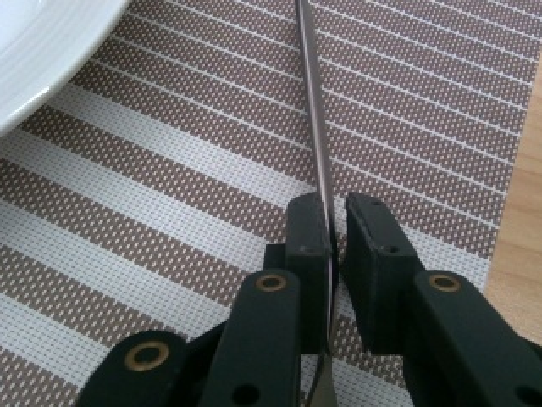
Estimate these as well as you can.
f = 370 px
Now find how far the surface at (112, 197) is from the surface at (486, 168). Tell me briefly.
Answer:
The distance from the surface at (486, 168) to the surface at (112, 197) is 0.124 m.
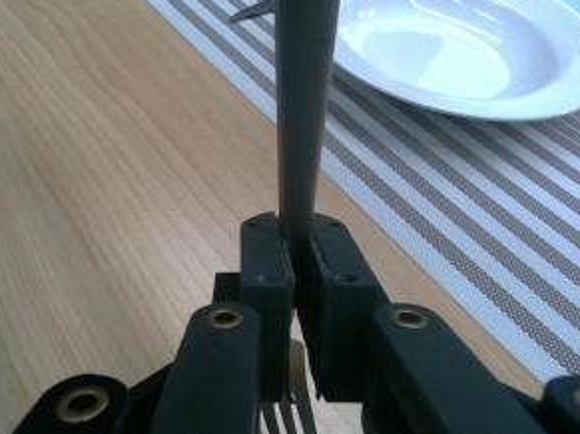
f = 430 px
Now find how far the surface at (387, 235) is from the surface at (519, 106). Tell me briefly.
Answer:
The distance from the surface at (519, 106) to the surface at (387, 235) is 0.115 m.
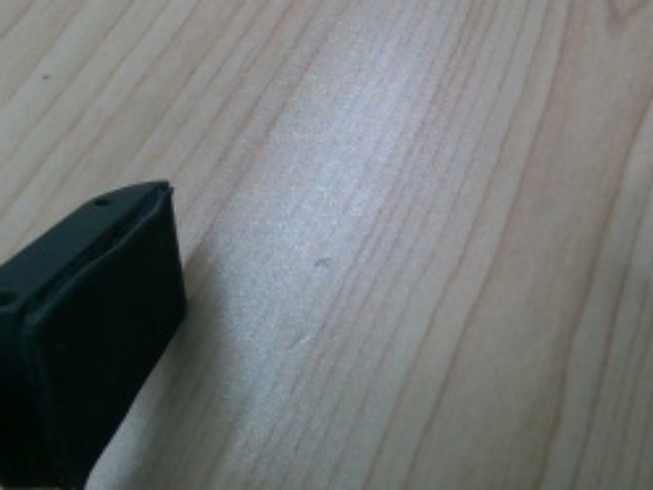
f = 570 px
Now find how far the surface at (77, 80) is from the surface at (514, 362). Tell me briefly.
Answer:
The distance from the surface at (514, 362) to the surface at (77, 80) is 0.103 m.
